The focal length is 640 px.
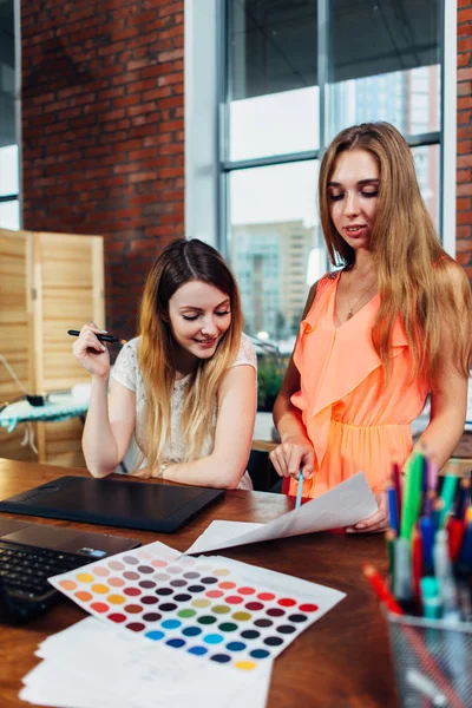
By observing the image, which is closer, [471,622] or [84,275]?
[471,622]

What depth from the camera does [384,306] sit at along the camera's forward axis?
1.33 meters

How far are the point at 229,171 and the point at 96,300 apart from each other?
123 centimetres

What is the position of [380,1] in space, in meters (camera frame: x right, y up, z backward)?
(0.84, 2.04, -3.71)

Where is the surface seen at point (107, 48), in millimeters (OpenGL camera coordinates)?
(-860, 2049, -4297)

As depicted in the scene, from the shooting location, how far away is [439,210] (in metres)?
3.42

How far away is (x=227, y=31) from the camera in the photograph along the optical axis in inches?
166

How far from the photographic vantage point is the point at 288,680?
0.60 meters

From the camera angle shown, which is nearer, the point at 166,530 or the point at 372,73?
the point at 166,530

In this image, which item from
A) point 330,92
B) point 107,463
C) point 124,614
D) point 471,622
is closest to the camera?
point 471,622

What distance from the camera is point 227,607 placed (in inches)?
28.6

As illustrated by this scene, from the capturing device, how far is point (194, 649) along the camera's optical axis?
64cm

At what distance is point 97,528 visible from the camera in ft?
3.40

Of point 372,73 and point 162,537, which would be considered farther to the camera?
point 372,73

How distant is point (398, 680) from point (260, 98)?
4094 mm

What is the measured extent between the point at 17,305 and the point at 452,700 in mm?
3654

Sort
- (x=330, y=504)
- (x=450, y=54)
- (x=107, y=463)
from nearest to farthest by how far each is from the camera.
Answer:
(x=330, y=504)
(x=107, y=463)
(x=450, y=54)

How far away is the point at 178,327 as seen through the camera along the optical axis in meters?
1.58

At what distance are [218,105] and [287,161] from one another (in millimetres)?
635

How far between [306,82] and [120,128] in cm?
125

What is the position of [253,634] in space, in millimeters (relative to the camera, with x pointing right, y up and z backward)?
(18, -293, -669)

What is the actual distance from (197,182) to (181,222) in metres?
0.28

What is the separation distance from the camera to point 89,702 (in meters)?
0.56
